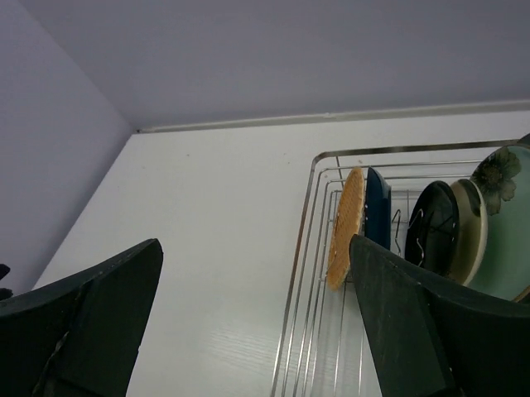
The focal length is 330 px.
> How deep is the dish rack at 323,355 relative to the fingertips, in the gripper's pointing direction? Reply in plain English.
The fingertips would draw even with the dish rack at 323,355 after a forward move of 1.9 in.
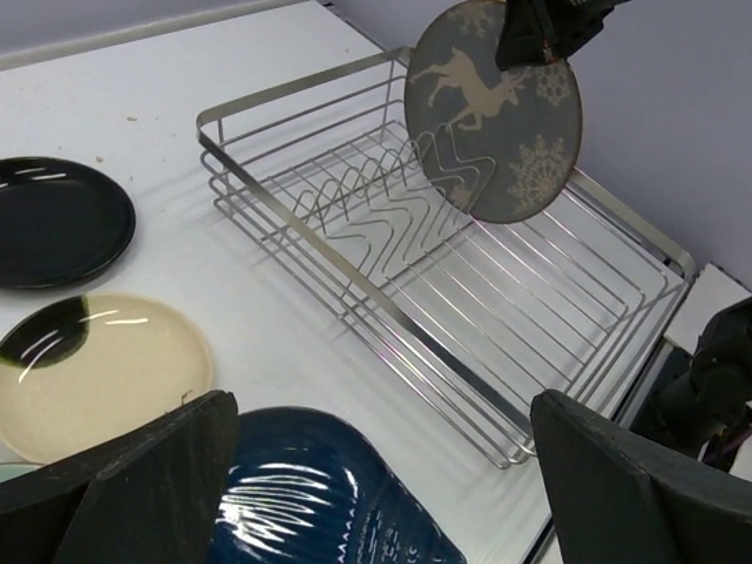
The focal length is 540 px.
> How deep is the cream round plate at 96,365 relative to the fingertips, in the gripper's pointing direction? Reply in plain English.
The fingertips would draw even with the cream round plate at 96,365 after a forward move of 6.4 in.
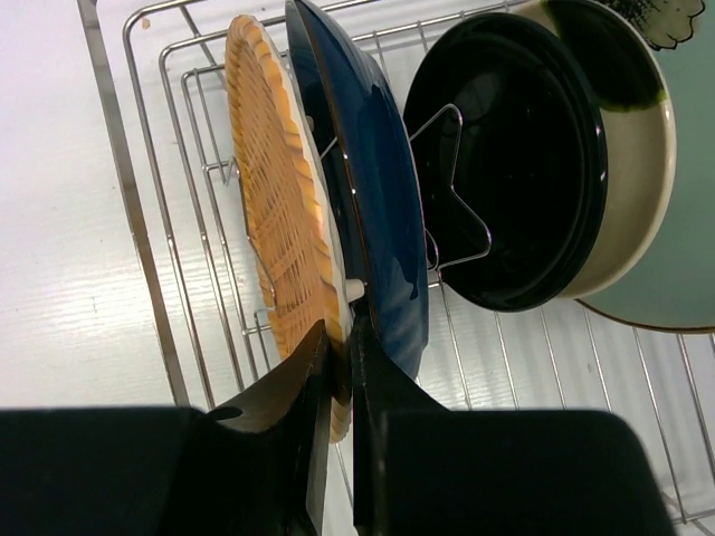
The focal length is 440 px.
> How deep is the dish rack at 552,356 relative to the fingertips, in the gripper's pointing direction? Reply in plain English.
The fingertips would draw even with the dish rack at 552,356 after a forward move of 2.8 in.
